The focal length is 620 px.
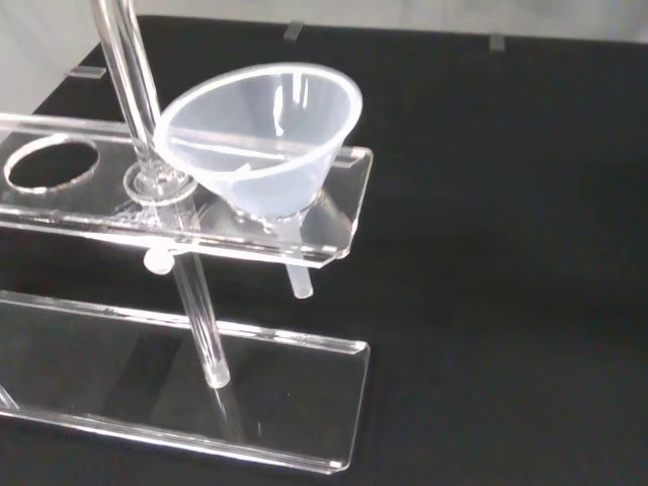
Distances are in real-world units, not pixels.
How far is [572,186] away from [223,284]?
1.089 feet

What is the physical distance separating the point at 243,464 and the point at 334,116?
0.23 metres

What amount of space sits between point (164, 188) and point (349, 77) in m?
0.47

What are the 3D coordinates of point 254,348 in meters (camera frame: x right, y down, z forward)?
(-0.053, 0.076, 0.450)

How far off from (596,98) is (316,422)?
49.5cm

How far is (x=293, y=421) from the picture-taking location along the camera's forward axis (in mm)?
408

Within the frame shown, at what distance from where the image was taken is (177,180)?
29.9 centimetres

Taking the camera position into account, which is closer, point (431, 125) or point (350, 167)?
point (350, 167)

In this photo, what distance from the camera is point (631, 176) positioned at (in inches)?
23.09

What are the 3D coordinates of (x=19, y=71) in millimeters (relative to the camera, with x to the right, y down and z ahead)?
(-420, -237, 854)

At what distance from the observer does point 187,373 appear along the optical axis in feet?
1.43

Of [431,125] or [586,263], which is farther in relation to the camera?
[431,125]

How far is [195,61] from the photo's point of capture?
2.495 ft

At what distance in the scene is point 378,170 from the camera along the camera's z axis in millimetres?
601

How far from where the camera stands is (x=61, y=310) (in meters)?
0.48

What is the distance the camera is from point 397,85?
2.336ft

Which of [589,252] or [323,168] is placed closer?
[323,168]
